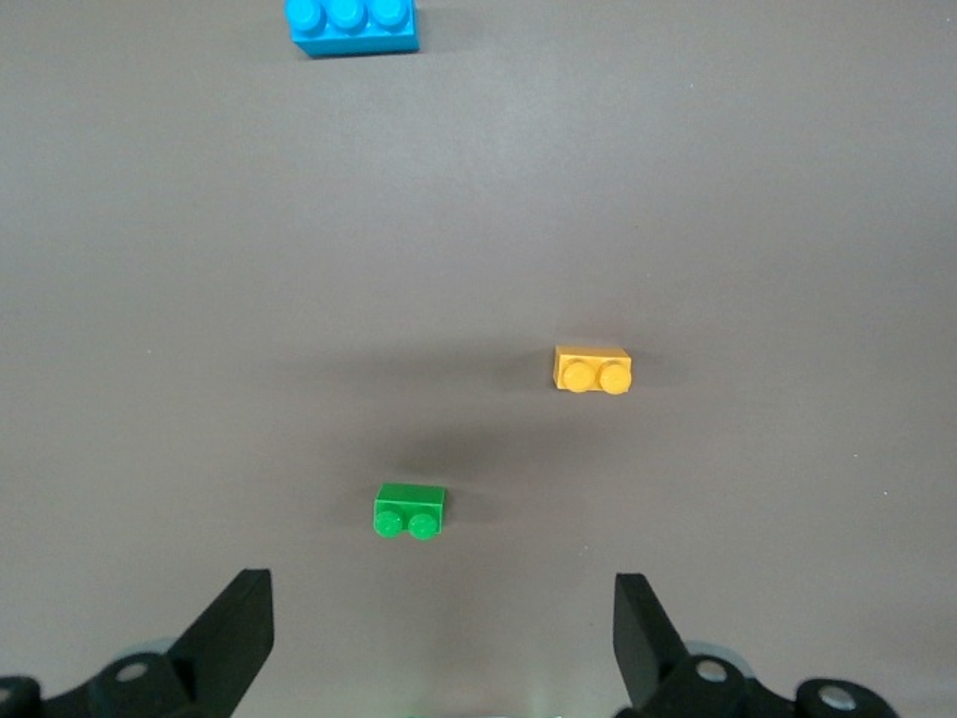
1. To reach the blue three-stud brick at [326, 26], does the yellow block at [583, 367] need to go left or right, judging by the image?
Left.
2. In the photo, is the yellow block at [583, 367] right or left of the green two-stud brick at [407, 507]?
Right.
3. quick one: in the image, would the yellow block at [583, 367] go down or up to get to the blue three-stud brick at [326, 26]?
Up.
